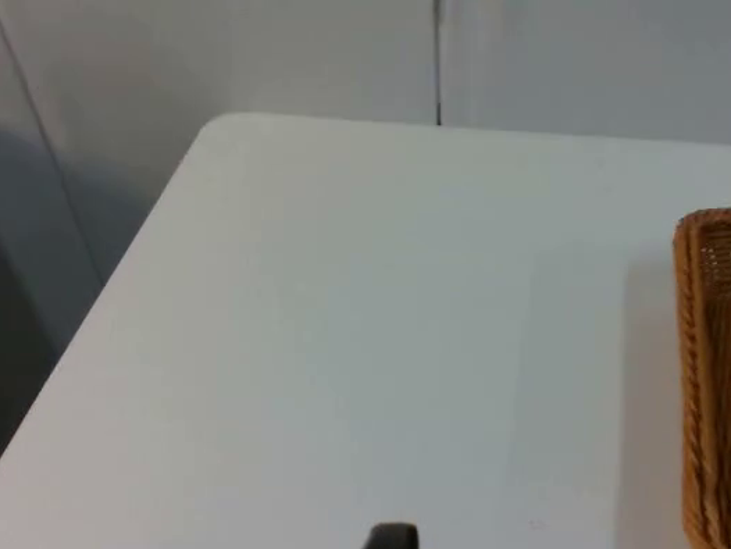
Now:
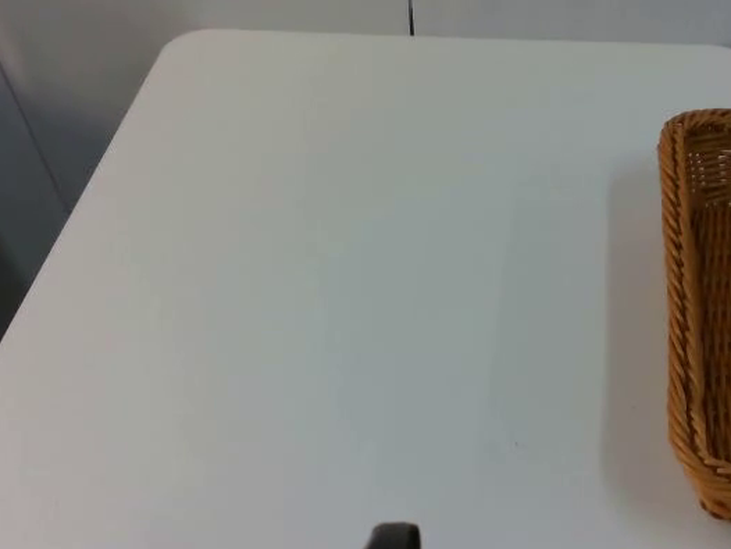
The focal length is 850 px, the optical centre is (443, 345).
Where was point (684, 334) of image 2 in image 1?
[698, 423]
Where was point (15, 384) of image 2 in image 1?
[46, 444]
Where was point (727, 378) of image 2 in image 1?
out of view
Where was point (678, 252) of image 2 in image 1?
[692, 343]
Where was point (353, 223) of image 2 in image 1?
[378, 300]
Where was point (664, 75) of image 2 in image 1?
[680, 172]
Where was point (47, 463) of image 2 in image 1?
[73, 524]
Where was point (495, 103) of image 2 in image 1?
[517, 192]
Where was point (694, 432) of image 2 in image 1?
[707, 522]
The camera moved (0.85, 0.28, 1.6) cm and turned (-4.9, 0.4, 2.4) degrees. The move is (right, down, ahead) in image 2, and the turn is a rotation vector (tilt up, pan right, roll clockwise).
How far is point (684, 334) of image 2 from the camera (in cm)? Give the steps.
Match in image 1: (698, 423)
Lens distortion: small
Without the rotation = (698, 423) rotated by (4.9, -0.4, -2.4) degrees = (692, 339)
Disparity in x = 692 - 684 = 8 px, too small to triangulate
Estimated depth ≈ 43.7 cm
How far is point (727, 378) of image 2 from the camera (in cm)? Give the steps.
Match in image 1: out of view, so can't triangulate
Estimated depth ≈ 48.5 cm
